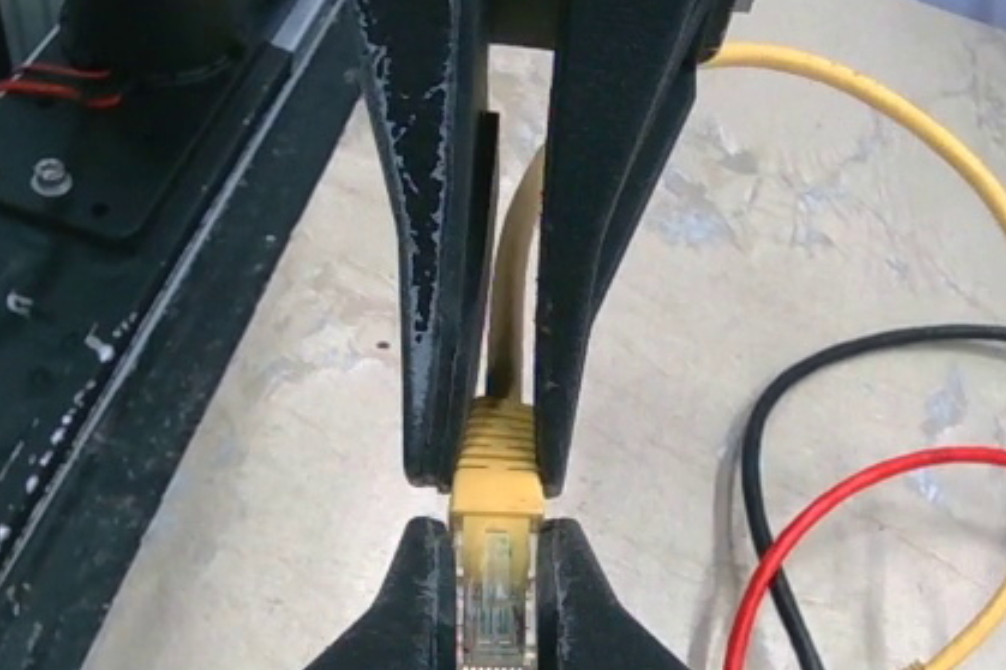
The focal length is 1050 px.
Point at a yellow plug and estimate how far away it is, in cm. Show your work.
Position in the image: (495, 488)
Edges: (451, 530), (532, 536)
Span in pixels = sqrt((532 - 451)^2 + (536 - 530)^2) = 81 px
Actual span: about 1.1 cm
Distance = focal length * actual span / span in pixels = 1050 * 1.1 / 81 = 14.3 cm
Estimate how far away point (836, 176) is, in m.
0.470
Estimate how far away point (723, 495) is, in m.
0.361
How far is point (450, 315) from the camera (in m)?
0.140
